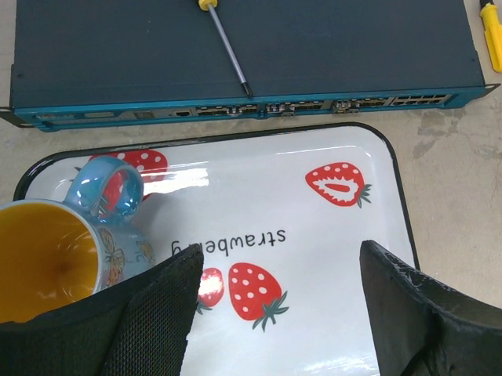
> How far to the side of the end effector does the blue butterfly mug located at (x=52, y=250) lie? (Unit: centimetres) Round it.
19 centimeters left.
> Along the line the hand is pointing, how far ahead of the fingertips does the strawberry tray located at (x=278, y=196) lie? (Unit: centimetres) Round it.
Approximately 14 centimeters.
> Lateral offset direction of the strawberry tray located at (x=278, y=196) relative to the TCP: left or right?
Left.
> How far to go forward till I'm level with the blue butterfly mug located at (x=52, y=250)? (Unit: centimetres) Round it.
Approximately 7 centimeters.
